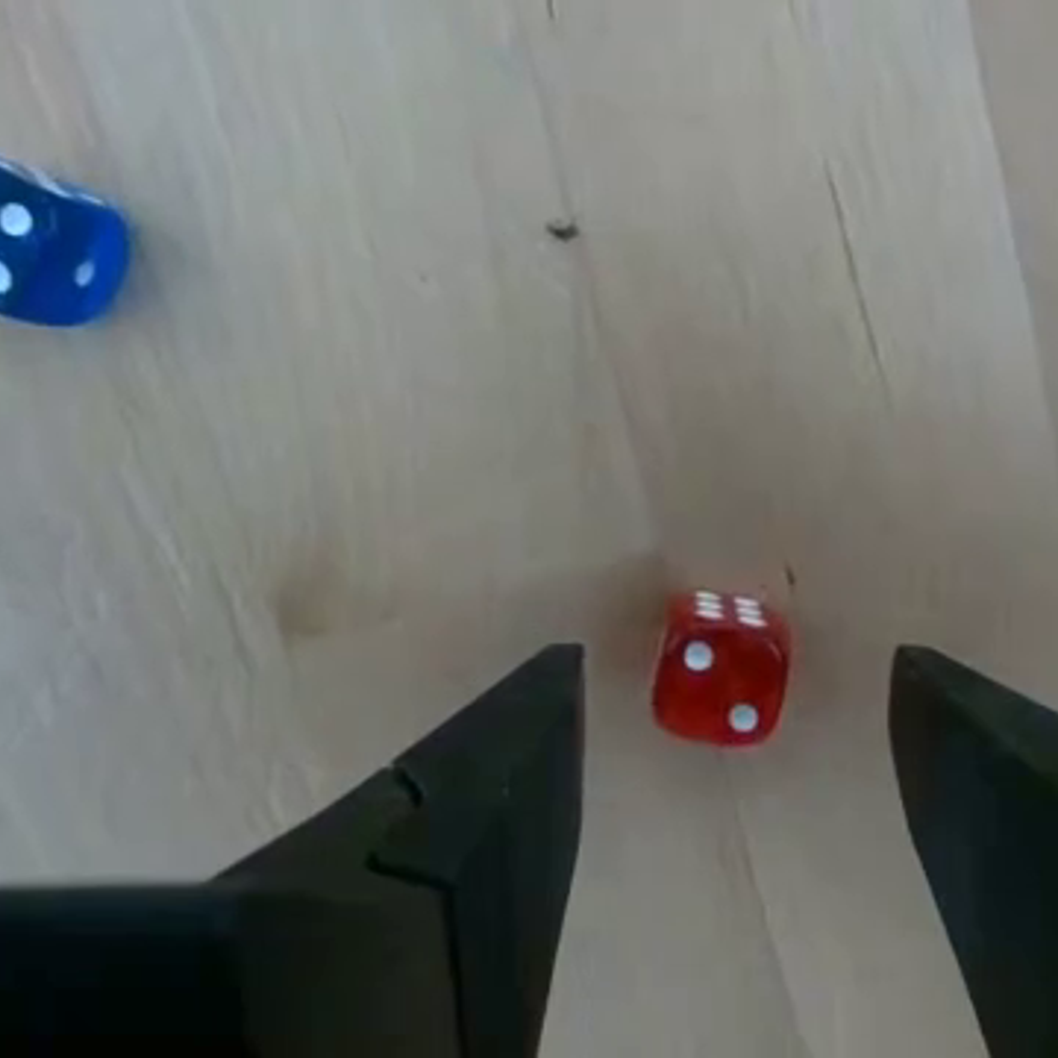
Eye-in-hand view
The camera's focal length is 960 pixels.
Prompt: open gripper how much for the small red die located at column 724, row 668 (centimetres)?
Response: 1.4 cm.

Prompt: Please tell me the depth of the small blue die located at column 19, row 239 as seen from the camera. Report lengths in centimetres.
Response: 9.4 cm.

Prompt: What's the straight distance from the small blue die located at column 19, row 239 over to the small red die located at column 724, row 668 (centimetres)?
Response: 8.3 cm.

